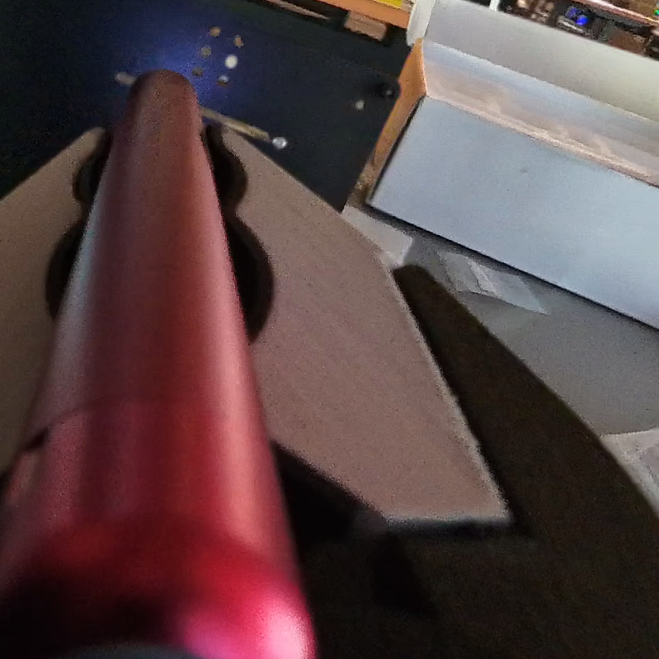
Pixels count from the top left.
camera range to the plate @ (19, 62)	21.5 cm.
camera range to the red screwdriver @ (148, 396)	5.8 cm.
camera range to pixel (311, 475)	7.3 cm.
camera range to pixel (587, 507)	7.6 cm.
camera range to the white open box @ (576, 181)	45.6 cm.
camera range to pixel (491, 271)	47.5 cm.
